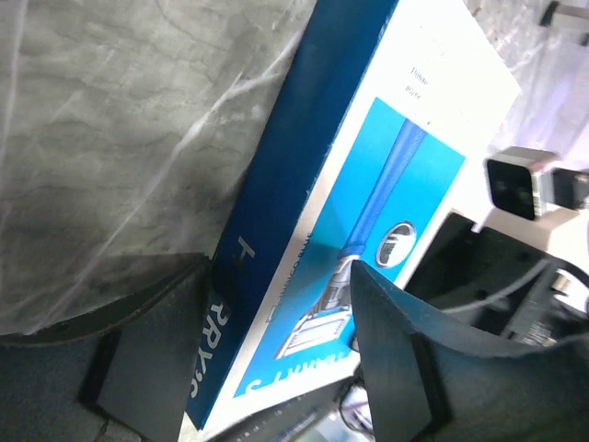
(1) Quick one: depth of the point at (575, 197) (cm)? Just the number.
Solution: 22.6
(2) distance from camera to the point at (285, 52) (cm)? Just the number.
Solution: 12.5
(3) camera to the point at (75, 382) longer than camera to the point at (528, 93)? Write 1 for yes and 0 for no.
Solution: 0
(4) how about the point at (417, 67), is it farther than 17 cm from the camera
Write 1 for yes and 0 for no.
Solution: 0
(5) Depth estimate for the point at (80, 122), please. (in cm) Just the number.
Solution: 8.7
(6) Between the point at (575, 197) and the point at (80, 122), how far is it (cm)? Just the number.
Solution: 27.0
